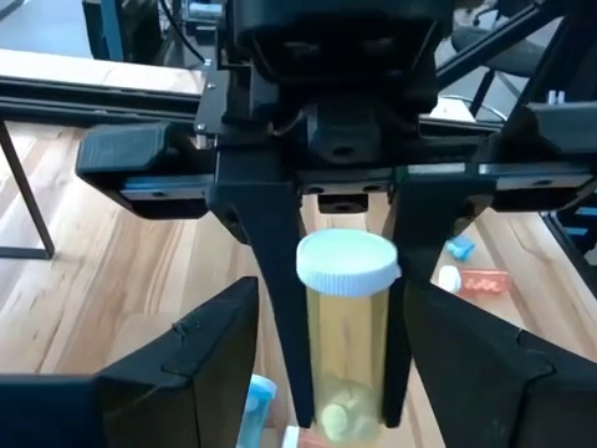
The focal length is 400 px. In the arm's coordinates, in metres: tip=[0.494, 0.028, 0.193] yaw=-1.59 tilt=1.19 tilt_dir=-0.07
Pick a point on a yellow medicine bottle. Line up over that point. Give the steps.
Yellow medicine bottle: pixel (345, 342)
Where the gripper would land: (339, 297)
Offset right in the picture ≈ 0.003 m
Offset up in the picture ≈ -0.008 m
Picture right, in the arm's axes = (cos(yaw), sin(yaw)) = (cos(-1.59), sin(-1.59)) = (-0.019, -1.000)
Picture up, in the arm's axes = (-sin(yaw), cos(yaw)) = (1.000, -0.019)
Move = offset right × picture right + offset up × picture up = 0.003 × (-0.019, -1.000) + (-0.008) × (1.000, -0.019) = (-0.008, -0.003) m
Goal = tip + move = (0.494, 0.028) + (-0.008, -0.003) = (0.486, 0.025) m
Length of the move = √((-0.008)² + (-0.003)²) = 0.009 m
Lined up already (within 0.02 m)? 0.009 < 0.02, so yes
